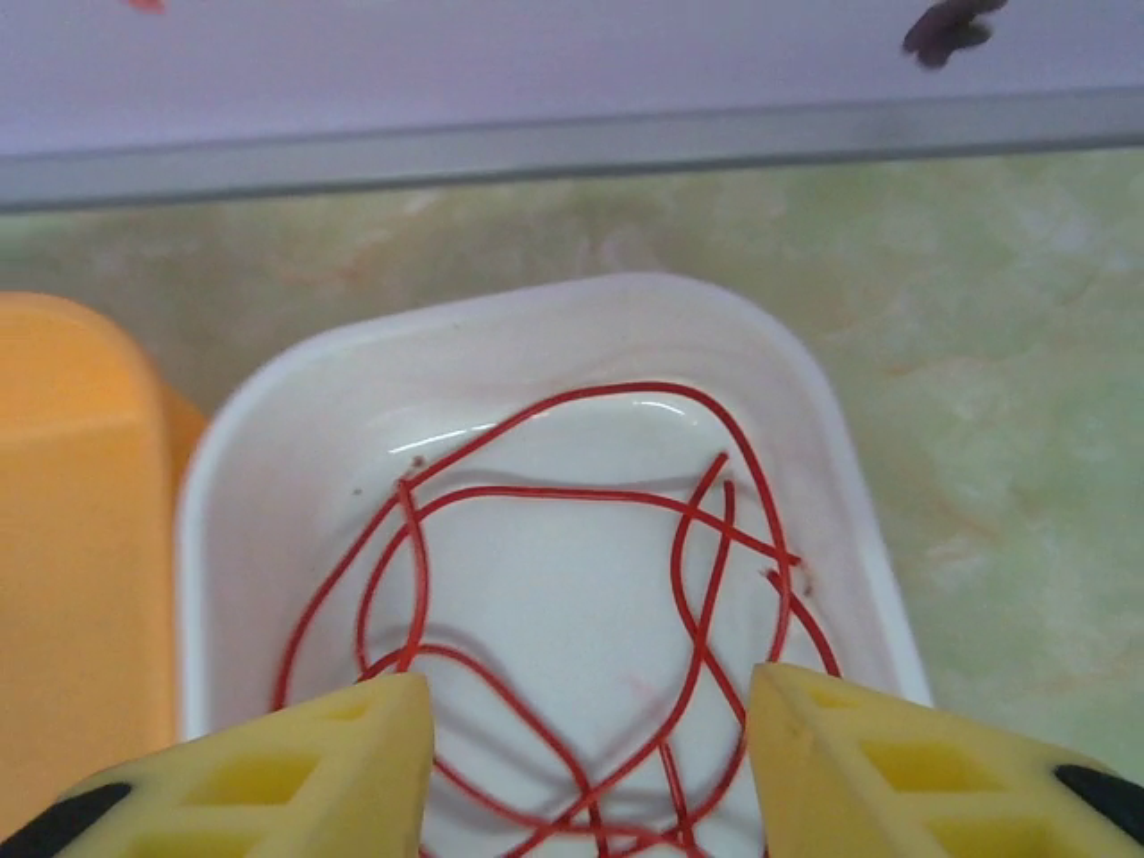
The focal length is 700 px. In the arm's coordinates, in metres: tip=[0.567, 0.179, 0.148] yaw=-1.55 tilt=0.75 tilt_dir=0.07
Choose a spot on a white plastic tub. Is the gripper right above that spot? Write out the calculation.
White plastic tub: at (558, 588)
Where the gripper would land: (611, 677)
Error right in the picture ≈ -0.015 m
Error up in the picture ≈ 0.026 m
Picture right, in the arm's axes = (cos(yaw), sin(yaw)) = (cos(-1.55), sin(-1.55)) = (0.021, -1.000)
Picture up, in the arm's axes = (-sin(yaw), cos(yaw)) = (1.000, 0.021)
Move = error right × picture right + error up × picture up = -0.015 × (0.021, -1.000) + 0.026 × (1.000, 0.021) = (0.026, 0.016) m
Target = tip + move = (0.567, 0.179) + (0.026, 0.016) = (0.593, 0.195) m
Length of the move = √(0.026² + 0.016²) = 0.031 m
Lined up (within 0.02 m)? 0.031 ≥ 0.02, so no
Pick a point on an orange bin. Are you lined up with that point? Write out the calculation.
Orange bin: at (97, 438)
Where the gripper would land: (611, 677)
Error right in the picture ≈ -0.173 m
Error up in the picture ≈ 0.081 m
Picture right, in the arm's axes = (cos(yaw), sin(yaw)) = (cos(-1.55), sin(-1.55)) = (0.021, -1.000)
Picture up, in the arm's axes = (-sin(yaw), cos(yaw)) = (1.000, 0.021)
Move = error right × picture right + error up × picture up = -0.173 × (0.021, -1.000) + 0.081 × (1.000, 0.021) = (0.077, 0.175) m
Target = tip + move = (0.567, 0.179) + (0.077, 0.175) = (0.644, 0.354) m
Length of the move = √(0.077² + 0.175²) = 0.191 m
Lined up (within 0.02 m)? 0.191 ≥ 0.02, so no
